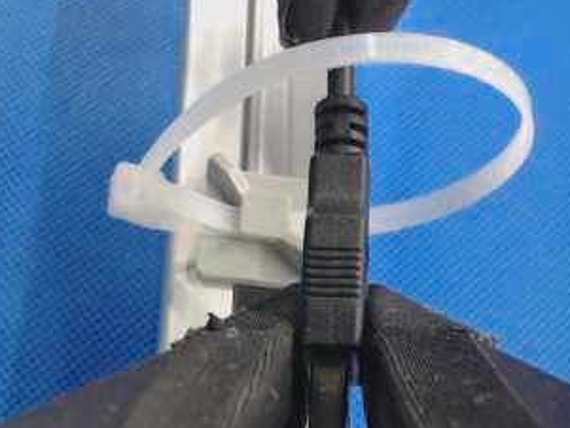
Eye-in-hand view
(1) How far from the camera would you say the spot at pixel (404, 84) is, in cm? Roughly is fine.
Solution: 25
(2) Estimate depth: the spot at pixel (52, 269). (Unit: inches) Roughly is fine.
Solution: 8
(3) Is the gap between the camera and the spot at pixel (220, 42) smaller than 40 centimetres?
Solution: yep
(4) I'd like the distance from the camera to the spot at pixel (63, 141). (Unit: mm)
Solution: 226
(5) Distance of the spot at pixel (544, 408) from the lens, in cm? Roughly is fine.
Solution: 9
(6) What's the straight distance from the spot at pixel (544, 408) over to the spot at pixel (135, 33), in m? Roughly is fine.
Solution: 0.17
